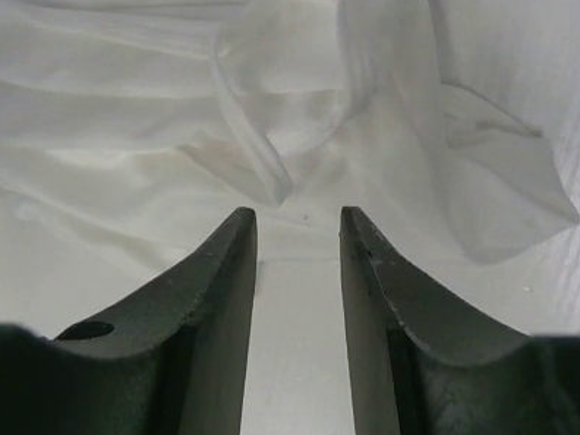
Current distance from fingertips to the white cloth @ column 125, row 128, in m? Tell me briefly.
Estimated at 0.101 metres.
